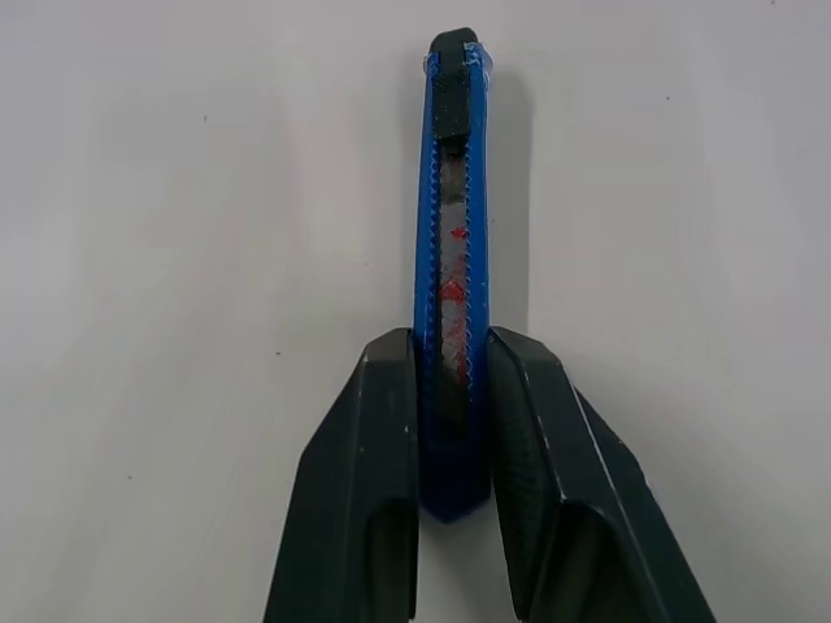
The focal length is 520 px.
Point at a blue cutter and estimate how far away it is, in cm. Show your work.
Location: (449, 260)
Edges: (416, 275), (487, 275)
Apparent size = 487 − 416 = 71 px
True size ≈ 1.4 cm
Distance = focal length × true size ÷ apparent size = 520 × 1.4 ÷ 71 = 10.3 cm
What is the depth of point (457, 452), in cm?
8.4
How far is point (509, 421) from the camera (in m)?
0.074
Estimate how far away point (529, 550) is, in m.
0.065
